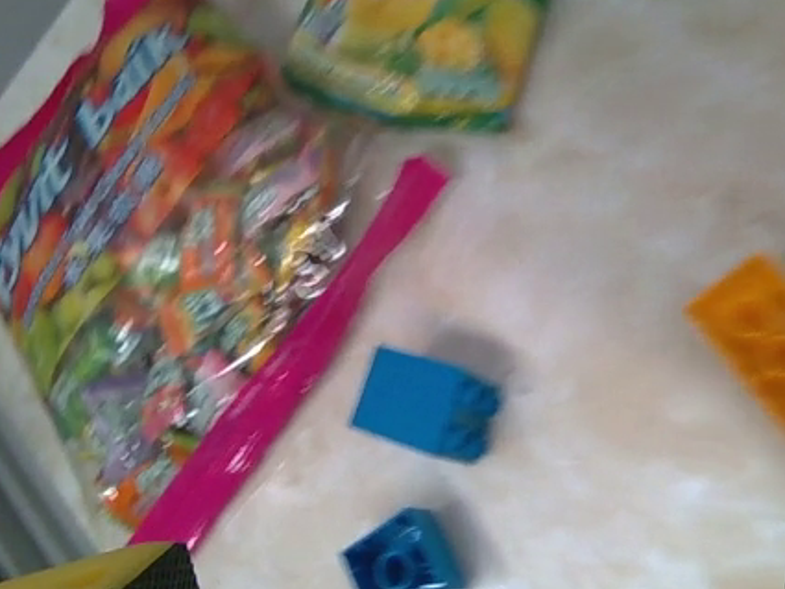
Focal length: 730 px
From the candy bag @ <157, 298>, is the gripper toward the left or right edge of the image?
Right

Does 10 cm of forward motion overshoot the candy bag @ <157, 298>, in terms of where the gripper's fingertips end up?
No

